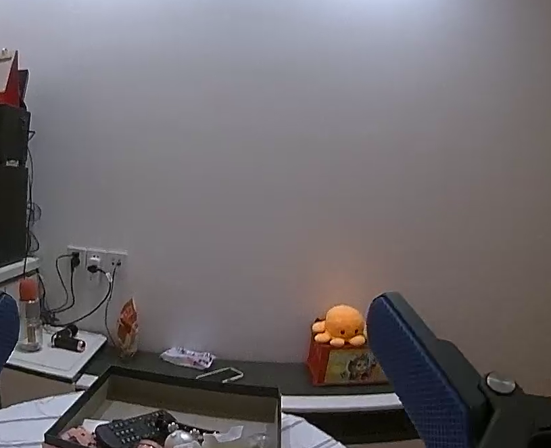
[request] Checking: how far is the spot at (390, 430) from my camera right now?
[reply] Somewhere near 129 centimeters.
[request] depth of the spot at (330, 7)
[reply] Its depth is about 153 centimeters.
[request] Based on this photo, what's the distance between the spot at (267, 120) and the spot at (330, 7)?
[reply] It comes to 56 centimeters.
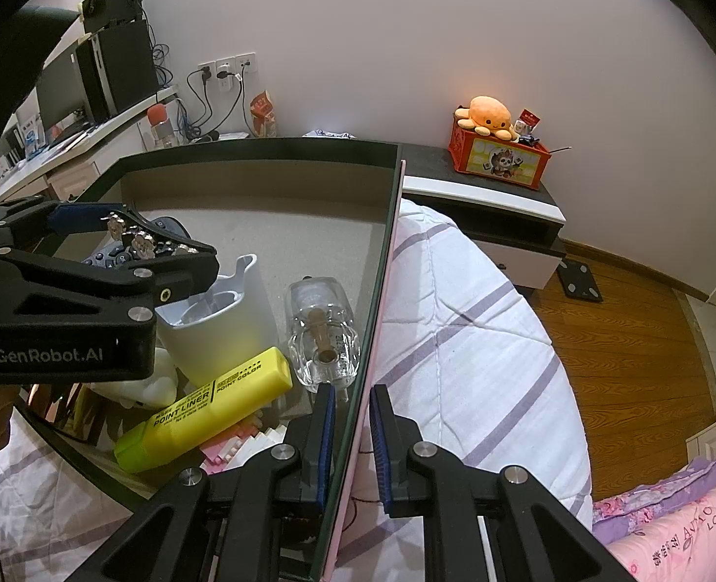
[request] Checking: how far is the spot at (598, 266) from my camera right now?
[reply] Somewhere near 128 centimeters.
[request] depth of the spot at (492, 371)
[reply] Its depth is about 15 centimeters.
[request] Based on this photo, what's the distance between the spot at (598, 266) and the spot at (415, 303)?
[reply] It comes to 171 centimeters.
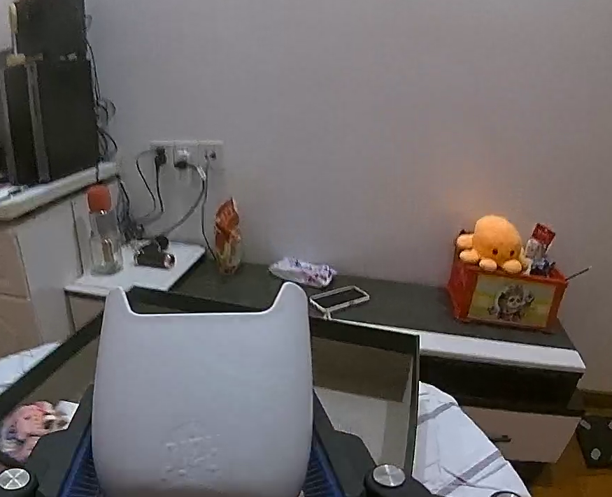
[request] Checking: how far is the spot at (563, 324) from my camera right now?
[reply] Somewhere near 131 centimeters.
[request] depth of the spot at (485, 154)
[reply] Its depth is about 119 centimeters.
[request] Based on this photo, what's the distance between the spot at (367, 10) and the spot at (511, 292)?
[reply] It comes to 86 centimeters.
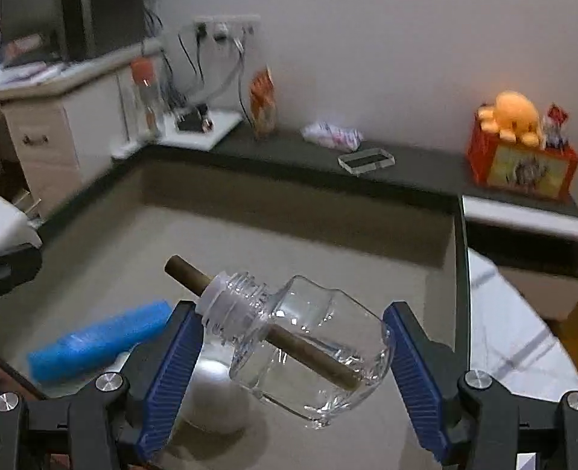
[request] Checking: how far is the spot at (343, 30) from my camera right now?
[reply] Somewhere near 102 centimeters.
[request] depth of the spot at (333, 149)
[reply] Its depth is about 113 centimeters.
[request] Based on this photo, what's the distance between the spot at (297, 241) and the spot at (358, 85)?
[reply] It comes to 98 centimeters.
